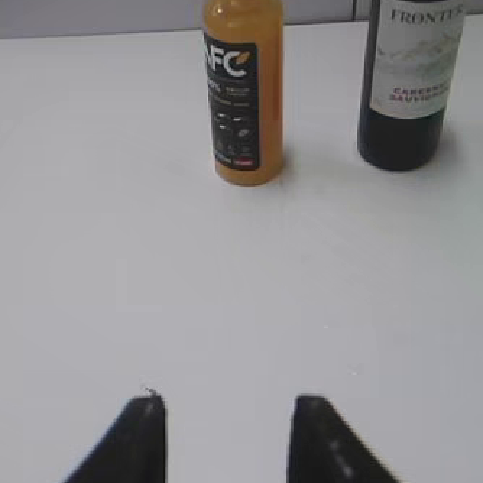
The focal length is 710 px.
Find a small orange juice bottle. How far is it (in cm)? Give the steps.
Pixel: (245, 6)
Opposite edges: (207, 60), (281, 60)
Apparent size = 281 − 207 = 74 px
Physical size ≈ 4.8 cm
Depth = focal length × physical size ÷ apparent size = 710 × 4.8 ÷ 74 = 46.1 cm
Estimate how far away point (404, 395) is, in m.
0.40
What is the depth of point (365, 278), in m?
0.46
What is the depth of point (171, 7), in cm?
67.6
